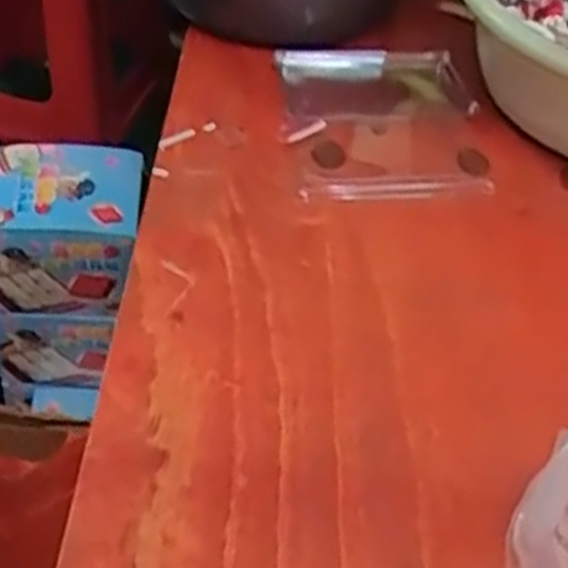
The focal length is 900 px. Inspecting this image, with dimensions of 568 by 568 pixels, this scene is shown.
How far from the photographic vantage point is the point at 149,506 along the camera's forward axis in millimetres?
422

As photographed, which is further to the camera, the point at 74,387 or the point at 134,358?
the point at 74,387

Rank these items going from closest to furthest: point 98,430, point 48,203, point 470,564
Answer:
1. point 470,564
2. point 98,430
3. point 48,203

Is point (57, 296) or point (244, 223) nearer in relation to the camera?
point (244, 223)

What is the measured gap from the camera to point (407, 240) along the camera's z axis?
1.907ft

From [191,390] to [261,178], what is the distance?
175 mm

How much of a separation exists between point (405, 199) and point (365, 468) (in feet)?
0.695

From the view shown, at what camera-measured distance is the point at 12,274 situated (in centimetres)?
96.1

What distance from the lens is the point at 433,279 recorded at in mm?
566

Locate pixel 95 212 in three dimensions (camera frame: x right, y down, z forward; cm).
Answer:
(-20.0, -7.6, 94.9)

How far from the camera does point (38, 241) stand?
0.955 m

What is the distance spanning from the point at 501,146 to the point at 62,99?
908mm

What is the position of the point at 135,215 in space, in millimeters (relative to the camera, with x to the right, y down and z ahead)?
(-160, -73, 963)

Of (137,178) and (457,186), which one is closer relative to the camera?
(457,186)

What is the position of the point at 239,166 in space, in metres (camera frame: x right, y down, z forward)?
(-0.030, -0.078, 0.598)

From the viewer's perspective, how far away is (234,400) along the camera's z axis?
0.473m

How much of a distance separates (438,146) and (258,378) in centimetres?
25.3

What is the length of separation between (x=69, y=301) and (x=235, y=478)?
1.970 ft

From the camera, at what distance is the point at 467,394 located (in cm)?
49.8

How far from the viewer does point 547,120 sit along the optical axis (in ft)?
1.980

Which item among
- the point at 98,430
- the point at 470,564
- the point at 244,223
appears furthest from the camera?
the point at 244,223

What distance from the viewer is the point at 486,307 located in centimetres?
56.7

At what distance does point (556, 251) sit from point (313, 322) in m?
0.173
